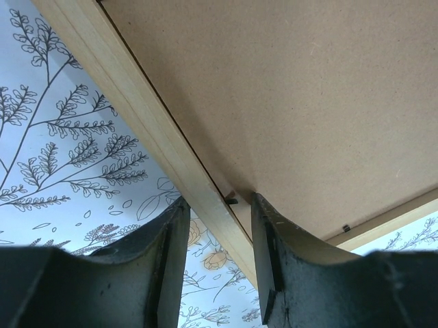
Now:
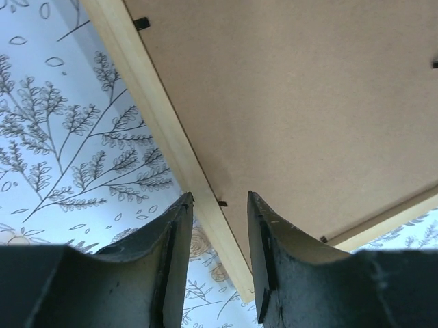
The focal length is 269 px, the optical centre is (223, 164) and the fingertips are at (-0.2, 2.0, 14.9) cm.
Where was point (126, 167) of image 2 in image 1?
[86, 159]
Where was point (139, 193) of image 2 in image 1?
[108, 187]
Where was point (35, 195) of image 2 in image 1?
out of view
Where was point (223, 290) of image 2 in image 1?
[217, 277]
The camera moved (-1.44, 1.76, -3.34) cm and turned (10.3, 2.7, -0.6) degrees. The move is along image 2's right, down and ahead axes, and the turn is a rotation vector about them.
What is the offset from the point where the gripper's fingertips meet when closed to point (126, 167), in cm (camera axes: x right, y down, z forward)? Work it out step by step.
Match in image 1: (86, 159)
Lens distortion: small
With the camera's turn undone = (86, 159) rotated by (-10.3, -2.7, 0.6) degrees = (68, 207)
Shift in x = 68 − 126 = -58 px
Pixels from centre = 68 − 223 = -155 px
Depth = (focal length × move right − pixels from centre × move ahead) ÷ shift = (269 × (-1.44) − (-155) × (-3.34)) ÷ (-58) = (-387.36 − 517.7) ÷ (-58) = -905.06 ÷ (-58) = 15.6 cm
Right of the camera = (x − centre x) × depth ÷ focal length = (126 − 223) × 15.6 ÷ 269 = -5.6 cm
Down from the camera = (y − centre y) × depth ÷ focal length = (167 − 164) × 15.6 ÷ 269 = 0.2 cm
From the fingertips = (right, down, depth) − fingertips = (-5.6, 0.2, 15.6) − (-0.2, 2.0, 14.9) = (-5.4, -1.8, 0.7) cm
If I closed now, would that point be between the fingertips? no
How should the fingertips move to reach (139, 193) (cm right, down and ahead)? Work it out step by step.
Match in image 1: (108, 187)
Lens distortion: small
With the camera's turn undone = (108, 187) rotated by (-10.3, -2.7, 0.6) degrees = (88, 237)
Shift in x = 88 − 139 = -51 px
Pixels from centre = 88 − 223 = -135 px
Depth = (focal length × move right − pixels from centre × move ahead) ÷ shift = (269 × (-1.44) − (-135) × (-3.34)) ÷ (-51) = (-387.36 − 450.9) ÷ (-51) = -838.26 ÷ (-51) = 16.4 cm
Right of the camera = (x − centre x) × depth ÷ focal length = (139 − 223) × 16.4 ÷ 269 = -5.1 cm
Down from the camera = (y − centre y) × depth ÷ focal length = (193 − 164) × 16.4 ÷ 269 = 1.8 cm
From the fingertips = (right, down, depth) − fingertips = (-5.1, 1.8, 16.4) − (-0.2, 2.0, 14.9) = (-4.9, -0.2, 1.5) cm
If I closed now, would that point be between the fingertips? maybe
